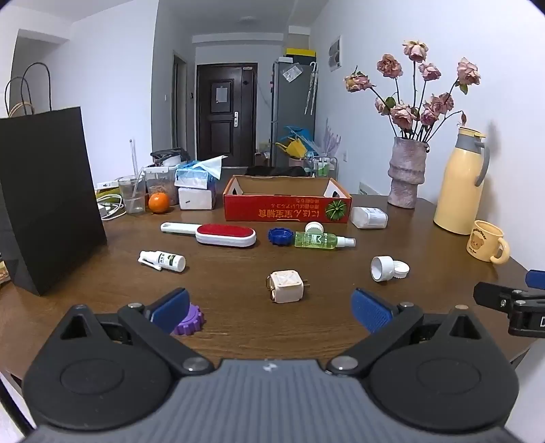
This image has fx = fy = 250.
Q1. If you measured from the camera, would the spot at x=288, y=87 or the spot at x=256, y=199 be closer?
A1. spot at x=256, y=199

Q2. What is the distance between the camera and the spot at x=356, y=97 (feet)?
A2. 5.8

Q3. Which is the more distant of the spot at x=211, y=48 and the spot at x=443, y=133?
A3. spot at x=211, y=48

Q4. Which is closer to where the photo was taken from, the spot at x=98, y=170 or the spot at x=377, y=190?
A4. spot at x=377, y=190

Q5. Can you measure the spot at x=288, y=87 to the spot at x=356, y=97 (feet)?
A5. 4.7

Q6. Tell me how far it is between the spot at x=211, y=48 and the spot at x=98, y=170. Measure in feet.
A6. 10.3

